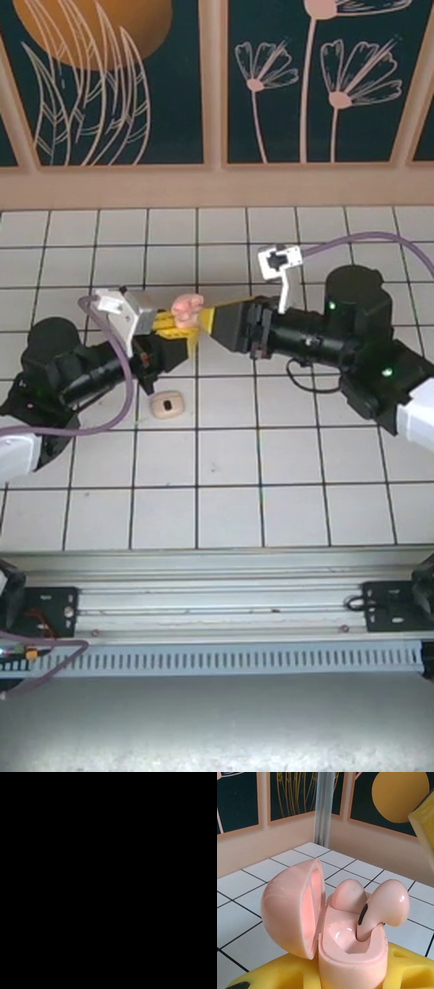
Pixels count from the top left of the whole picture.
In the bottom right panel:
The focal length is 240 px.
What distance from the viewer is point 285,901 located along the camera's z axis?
0.246 ft

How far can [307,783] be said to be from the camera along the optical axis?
74.3 cm

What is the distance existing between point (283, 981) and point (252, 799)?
0.598 metres

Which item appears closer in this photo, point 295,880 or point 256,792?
point 295,880

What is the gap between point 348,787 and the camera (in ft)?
2.515

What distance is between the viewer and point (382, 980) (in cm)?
7.1

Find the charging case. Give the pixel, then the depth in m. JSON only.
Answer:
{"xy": [348, 960], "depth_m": 0.069}

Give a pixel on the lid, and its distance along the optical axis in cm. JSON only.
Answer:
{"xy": [294, 906], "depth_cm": 7.4}

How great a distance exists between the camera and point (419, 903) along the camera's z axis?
0.580m

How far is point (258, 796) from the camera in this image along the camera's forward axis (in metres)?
0.610

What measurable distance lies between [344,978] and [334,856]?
2.359ft

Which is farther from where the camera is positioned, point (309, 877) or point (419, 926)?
point (419, 926)

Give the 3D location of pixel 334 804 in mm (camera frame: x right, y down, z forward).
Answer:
(33, -268, 820)

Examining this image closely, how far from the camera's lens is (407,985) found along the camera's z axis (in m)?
0.077

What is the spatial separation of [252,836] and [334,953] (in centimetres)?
62.3

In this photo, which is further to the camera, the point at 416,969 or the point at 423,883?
the point at 423,883

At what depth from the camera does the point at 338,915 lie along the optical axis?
0.092m

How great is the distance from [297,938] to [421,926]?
49.3 centimetres

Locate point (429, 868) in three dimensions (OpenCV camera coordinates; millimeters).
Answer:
(322, -38, 706)
